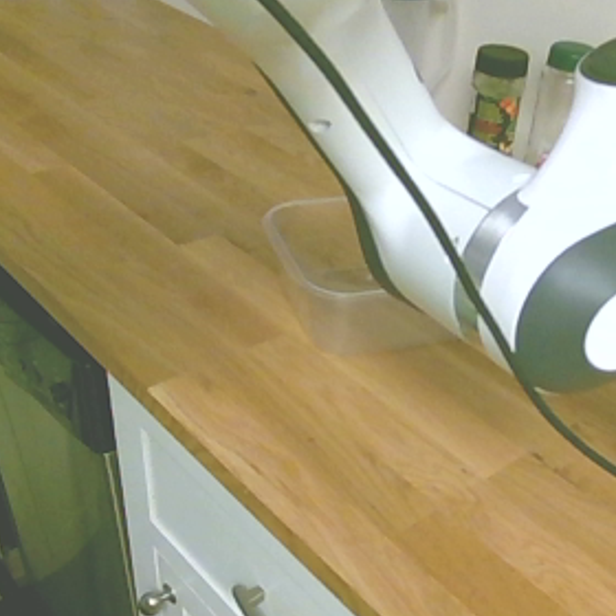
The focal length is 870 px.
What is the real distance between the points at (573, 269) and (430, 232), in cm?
8.6
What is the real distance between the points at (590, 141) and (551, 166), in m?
0.020
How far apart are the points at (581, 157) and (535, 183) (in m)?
0.023
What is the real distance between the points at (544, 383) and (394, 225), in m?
0.118
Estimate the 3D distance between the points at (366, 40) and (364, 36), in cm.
0.3
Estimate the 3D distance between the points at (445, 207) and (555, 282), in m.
0.081
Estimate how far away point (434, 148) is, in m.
0.449
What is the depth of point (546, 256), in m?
0.373
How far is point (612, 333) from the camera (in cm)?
39.1
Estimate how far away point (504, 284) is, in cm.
38.2
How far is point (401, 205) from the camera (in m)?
0.449
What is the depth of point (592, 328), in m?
0.385
